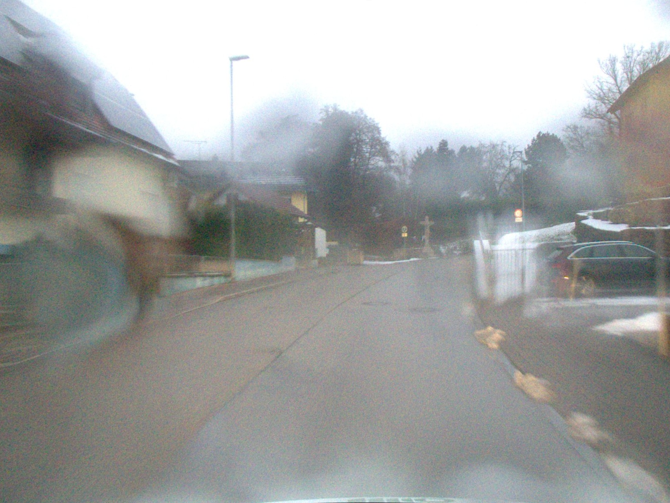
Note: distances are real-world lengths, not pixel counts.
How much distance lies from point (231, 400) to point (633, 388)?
4.13 m

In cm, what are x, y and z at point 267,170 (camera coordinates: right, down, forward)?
(-655, -748, 6596)

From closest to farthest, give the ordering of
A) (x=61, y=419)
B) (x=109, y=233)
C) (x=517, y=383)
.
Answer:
(x=61, y=419) < (x=517, y=383) < (x=109, y=233)

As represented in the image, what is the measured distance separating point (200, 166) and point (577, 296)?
51974mm

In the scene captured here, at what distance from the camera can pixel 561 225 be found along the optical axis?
45094mm

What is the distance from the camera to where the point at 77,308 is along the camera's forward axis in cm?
1455

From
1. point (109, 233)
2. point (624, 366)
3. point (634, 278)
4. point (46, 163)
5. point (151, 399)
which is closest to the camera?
point (151, 399)

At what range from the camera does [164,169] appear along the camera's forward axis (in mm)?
25485

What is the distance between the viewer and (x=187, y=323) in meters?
13.5

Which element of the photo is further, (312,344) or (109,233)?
(109,233)

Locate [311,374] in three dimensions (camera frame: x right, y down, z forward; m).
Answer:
(-0.28, 1.38, 8.03)

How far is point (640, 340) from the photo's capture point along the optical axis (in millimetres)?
9315

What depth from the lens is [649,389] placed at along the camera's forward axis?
272 inches

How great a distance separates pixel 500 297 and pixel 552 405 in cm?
1130

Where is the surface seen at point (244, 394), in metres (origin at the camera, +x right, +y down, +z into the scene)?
(-0.97, 1.45, 7.29)

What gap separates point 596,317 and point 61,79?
15245mm

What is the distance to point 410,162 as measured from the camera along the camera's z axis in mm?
77551

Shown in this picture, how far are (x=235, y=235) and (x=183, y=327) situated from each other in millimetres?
12793

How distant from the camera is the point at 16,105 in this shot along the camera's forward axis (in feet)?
44.3

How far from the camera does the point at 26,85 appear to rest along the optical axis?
687 inches

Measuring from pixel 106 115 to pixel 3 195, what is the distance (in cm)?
819

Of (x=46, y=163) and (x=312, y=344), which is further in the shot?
(x=46, y=163)
